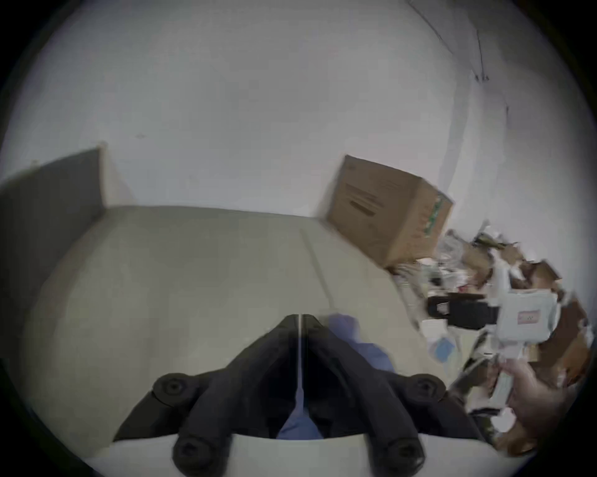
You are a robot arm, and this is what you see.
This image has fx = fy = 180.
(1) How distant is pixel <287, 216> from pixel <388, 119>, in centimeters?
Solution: Approximately 108.2 cm.
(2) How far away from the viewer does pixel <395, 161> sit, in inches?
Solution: It's roughly 49.0 in from the lens.
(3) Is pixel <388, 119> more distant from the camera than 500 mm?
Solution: yes
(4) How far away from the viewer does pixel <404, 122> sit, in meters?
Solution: 1.082 m, roughly.
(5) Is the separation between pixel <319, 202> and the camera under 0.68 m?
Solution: no
